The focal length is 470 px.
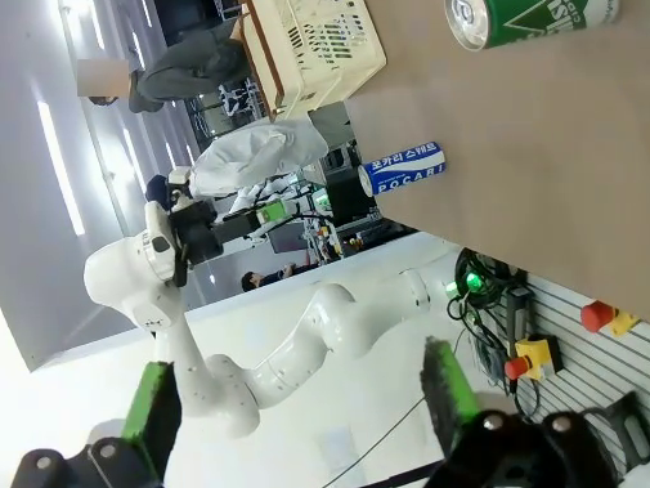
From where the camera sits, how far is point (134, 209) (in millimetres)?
4576

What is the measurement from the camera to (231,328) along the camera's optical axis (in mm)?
1966

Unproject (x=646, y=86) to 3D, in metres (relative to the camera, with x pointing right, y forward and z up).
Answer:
(0.245, 0.274, 0.116)

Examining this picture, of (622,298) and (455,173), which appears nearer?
(622,298)

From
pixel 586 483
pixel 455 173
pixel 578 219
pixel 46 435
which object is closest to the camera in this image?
pixel 586 483

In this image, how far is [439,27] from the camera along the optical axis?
0.551 m

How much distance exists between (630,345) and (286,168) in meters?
1.742

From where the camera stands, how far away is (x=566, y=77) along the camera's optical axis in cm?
36.3

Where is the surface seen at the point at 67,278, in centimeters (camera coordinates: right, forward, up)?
(-166.4, 265.6, -23.3)

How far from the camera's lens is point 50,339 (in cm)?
220.2

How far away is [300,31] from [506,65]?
419 mm

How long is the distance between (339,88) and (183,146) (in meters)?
6.523

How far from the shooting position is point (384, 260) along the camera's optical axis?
6.783ft

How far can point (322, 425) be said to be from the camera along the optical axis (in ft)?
7.083

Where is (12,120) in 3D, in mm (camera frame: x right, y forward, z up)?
(-2011, 2409, 792)

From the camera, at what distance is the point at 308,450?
2.159 metres

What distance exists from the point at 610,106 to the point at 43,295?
2713mm

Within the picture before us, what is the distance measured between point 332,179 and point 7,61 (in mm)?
2471

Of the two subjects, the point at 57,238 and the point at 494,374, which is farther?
the point at 57,238

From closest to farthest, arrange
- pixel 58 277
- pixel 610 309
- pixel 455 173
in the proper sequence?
pixel 610 309 → pixel 455 173 → pixel 58 277

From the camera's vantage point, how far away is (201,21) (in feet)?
20.742

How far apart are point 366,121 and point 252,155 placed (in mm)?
1008
